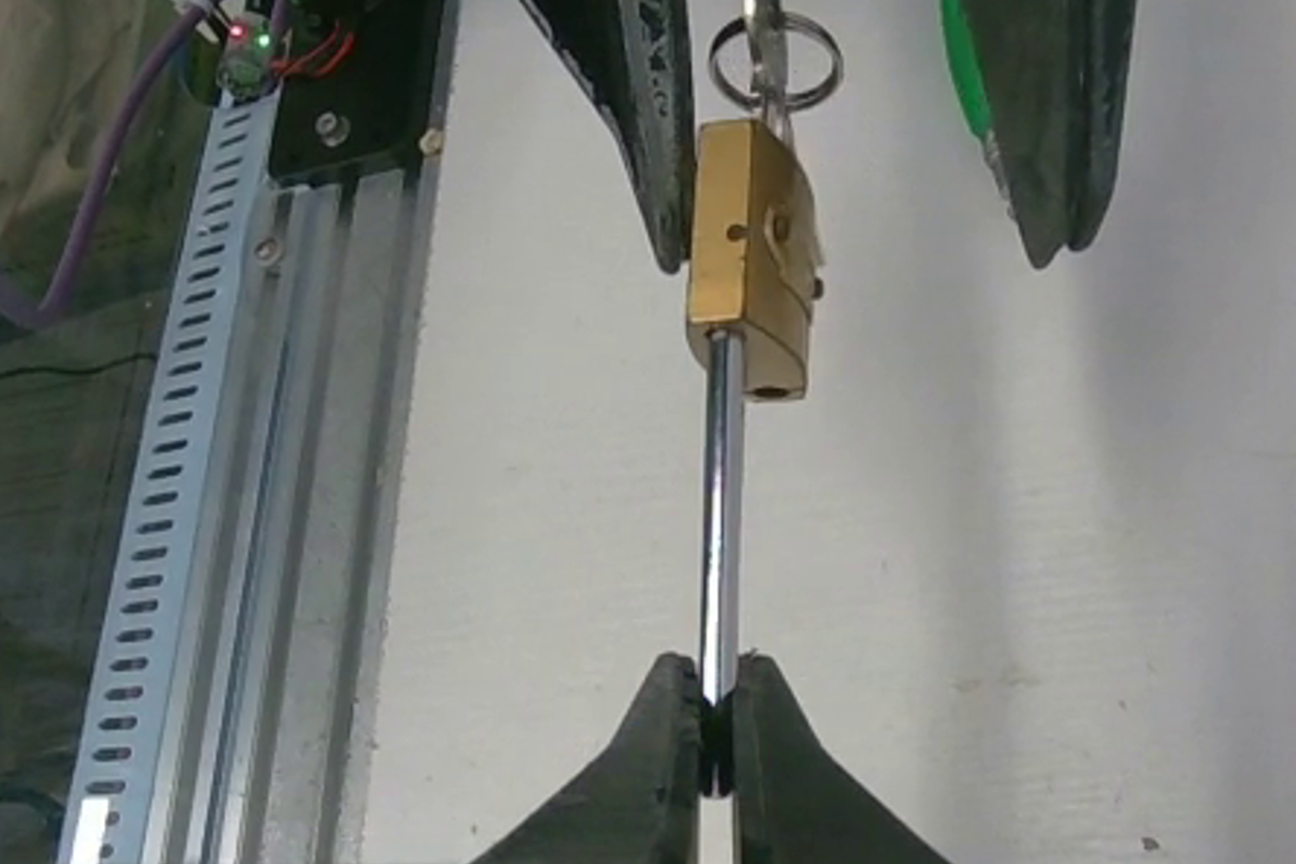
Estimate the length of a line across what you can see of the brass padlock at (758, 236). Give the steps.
Actual size ≈ 3.2 cm
Endpoints: (748, 391), (766, 126)
Size in pixels = √((766 − 748)² + (391 − 126)²) = 266 px
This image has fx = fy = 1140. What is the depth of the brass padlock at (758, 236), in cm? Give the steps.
Distance = focal length × actual size / size in pixels = 1140 × 3.2 / 266 = 13.7 cm
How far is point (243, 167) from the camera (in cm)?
47.9
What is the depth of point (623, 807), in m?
0.093
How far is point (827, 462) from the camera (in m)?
0.341
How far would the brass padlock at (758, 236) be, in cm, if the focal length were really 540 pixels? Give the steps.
Distance = focal length × actual size / size in pixels = 540 × 3.2 / 266 = 6.5 cm
